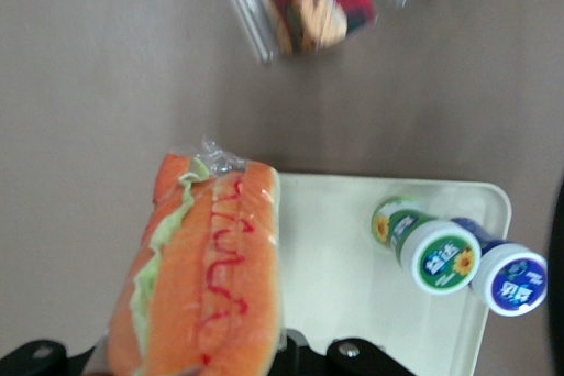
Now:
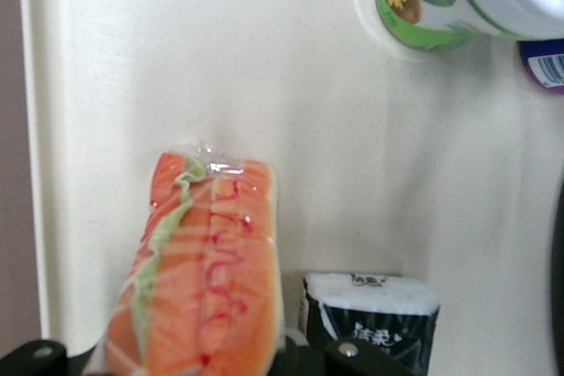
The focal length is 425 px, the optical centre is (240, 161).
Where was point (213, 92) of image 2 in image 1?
[296, 264]
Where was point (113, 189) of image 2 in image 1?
hidden
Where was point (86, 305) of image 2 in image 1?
hidden
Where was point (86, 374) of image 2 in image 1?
on the gripper
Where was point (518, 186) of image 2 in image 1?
[429, 302]
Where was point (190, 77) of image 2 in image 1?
[287, 258]
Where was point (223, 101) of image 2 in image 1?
[300, 268]
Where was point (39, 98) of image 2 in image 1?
hidden
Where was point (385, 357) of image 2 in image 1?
on the gripper
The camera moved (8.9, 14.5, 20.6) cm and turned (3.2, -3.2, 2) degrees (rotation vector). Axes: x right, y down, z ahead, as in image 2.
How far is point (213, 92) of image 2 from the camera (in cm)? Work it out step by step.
Same point in image 1: (296, 264)
Lens distortion: small
Corrected for the turn = (296, 264) rotated by (-3.2, 3.2, -2) degrees = (325, 288)
Disparity in y = 288 - 92 = 196 px
Pixels from centre = 288 - 161 = 127 px
Depth = (focal length × move down - pixels from centre × move ahead) / disparity = (425 × 14.5 - 127 × 20.6) / 196 = (6162.5 - 2616.2) / 196 = 3546.3 / 196 = 18.1 cm
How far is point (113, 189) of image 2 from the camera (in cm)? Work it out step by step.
Same point in image 1: hidden, so can't triangulate
Depth by eye ≈ 18.3 cm
